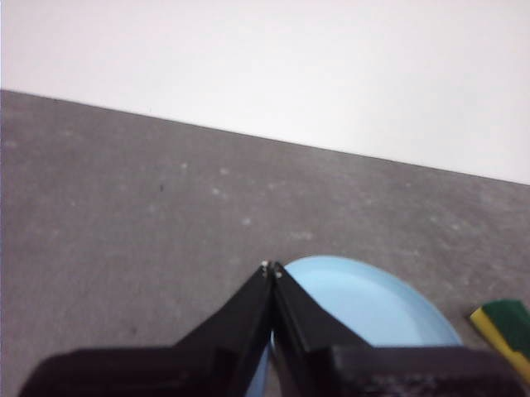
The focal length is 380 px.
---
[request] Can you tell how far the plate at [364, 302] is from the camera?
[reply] ~16.7 inches.
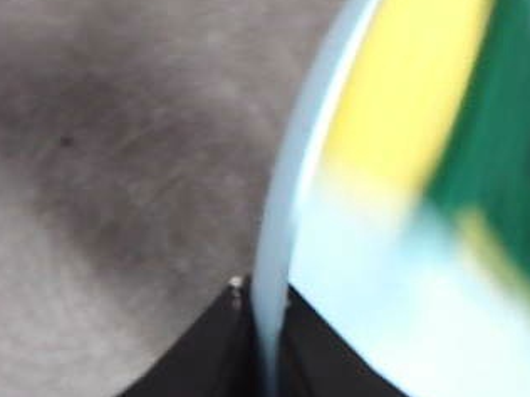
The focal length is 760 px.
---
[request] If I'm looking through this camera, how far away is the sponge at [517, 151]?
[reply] ~7.2 inches.
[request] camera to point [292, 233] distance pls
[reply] ~4.4 inches.
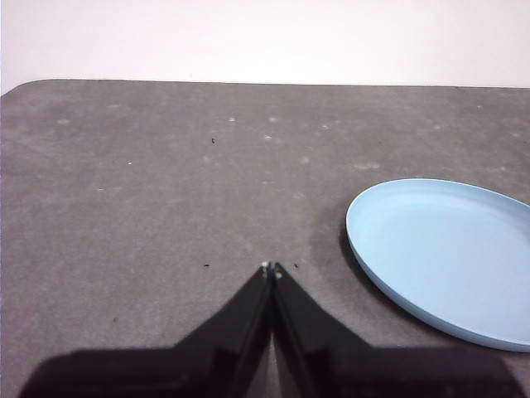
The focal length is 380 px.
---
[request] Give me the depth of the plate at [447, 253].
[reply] ~13.0 inches.
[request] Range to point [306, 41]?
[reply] ~29.0 inches.
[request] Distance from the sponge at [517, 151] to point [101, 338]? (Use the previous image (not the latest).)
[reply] ~6.1 inches.
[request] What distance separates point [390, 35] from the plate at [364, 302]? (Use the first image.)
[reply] ~22.5 inches.
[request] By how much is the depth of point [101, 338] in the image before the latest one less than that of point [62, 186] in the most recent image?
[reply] 5.1 inches.
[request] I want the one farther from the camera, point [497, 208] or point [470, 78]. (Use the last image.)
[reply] Point [470, 78].
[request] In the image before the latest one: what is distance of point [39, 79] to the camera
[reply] ~10.7 inches.
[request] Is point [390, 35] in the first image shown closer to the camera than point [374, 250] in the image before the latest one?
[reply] No.
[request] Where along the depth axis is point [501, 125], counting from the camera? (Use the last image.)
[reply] ~24.7 inches.
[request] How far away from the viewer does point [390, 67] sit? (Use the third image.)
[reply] ~30.9 inches.
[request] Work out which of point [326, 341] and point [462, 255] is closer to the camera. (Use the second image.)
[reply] Point [326, 341].
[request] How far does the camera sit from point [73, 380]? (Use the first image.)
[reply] ~2.0 inches.
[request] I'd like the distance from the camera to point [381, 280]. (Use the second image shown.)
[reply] ~6.3 inches.
